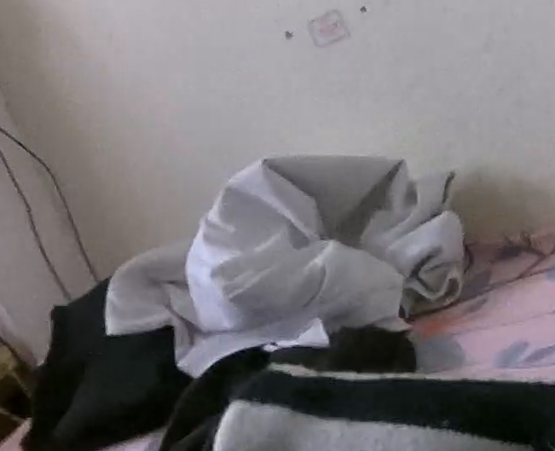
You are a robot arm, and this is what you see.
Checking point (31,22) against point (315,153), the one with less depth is point (315,153).
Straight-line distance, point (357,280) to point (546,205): 157 millimeters.
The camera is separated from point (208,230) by 467 millimeters.
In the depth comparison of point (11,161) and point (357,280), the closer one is point (357,280).
